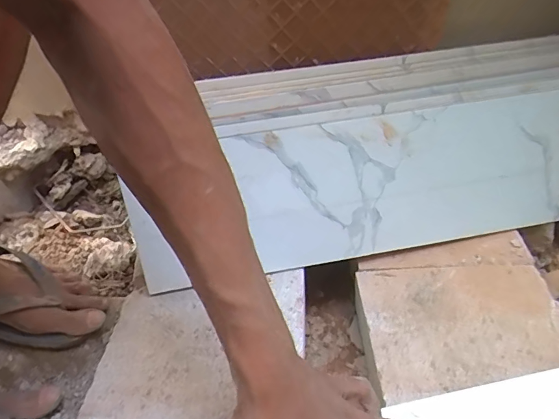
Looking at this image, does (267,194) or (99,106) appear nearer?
(99,106)

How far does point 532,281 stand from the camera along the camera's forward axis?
0.430 meters

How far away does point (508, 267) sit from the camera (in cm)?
44.8

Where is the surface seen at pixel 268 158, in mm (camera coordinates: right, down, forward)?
(-11, -52, 413)

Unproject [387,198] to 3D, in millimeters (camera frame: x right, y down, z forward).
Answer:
(118, -12, 444)

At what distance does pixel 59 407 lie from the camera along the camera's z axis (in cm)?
43.3

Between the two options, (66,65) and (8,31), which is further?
(8,31)

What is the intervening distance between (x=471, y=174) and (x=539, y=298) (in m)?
0.145

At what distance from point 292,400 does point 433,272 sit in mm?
273

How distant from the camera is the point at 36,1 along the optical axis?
198mm

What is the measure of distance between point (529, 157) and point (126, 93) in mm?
434

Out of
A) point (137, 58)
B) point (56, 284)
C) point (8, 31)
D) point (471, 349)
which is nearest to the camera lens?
point (137, 58)

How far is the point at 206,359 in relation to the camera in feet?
1.264

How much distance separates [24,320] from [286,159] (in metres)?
0.330

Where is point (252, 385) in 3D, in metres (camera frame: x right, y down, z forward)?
(-0.016, 0.104, 0.240)

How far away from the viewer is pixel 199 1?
0.439 m

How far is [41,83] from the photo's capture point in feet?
1.960

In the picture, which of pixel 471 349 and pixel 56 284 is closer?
pixel 471 349

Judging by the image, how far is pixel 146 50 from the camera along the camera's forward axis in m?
0.214

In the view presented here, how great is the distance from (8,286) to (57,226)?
173mm

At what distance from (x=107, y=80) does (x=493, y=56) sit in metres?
0.433

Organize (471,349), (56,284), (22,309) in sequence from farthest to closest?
(56,284) → (22,309) → (471,349)

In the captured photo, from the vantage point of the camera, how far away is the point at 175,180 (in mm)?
225
